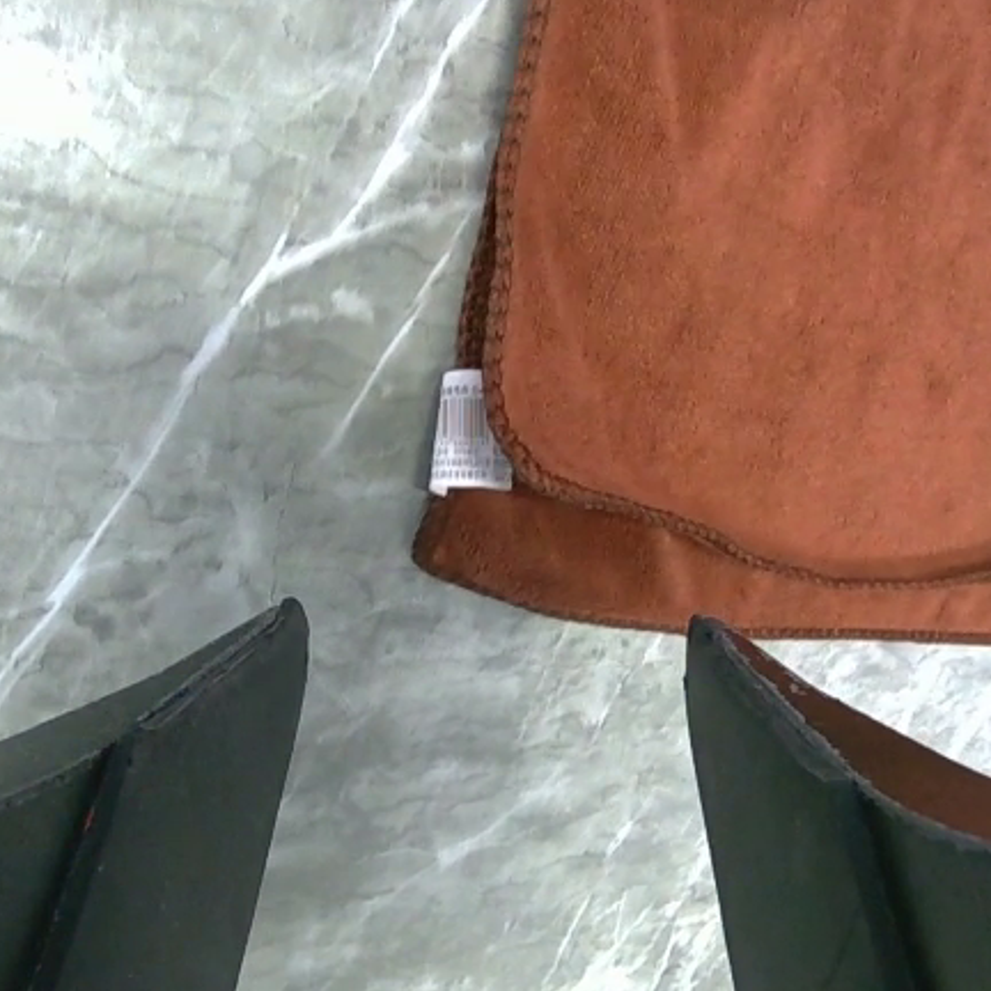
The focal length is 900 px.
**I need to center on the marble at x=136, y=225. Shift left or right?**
Left.

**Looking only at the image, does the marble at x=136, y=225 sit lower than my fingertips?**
No.

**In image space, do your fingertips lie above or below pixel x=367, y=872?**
The fingertips appear above pixel x=367, y=872 in the picture.

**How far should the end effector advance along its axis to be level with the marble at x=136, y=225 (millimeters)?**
Roughly 59mm ahead of the tips.

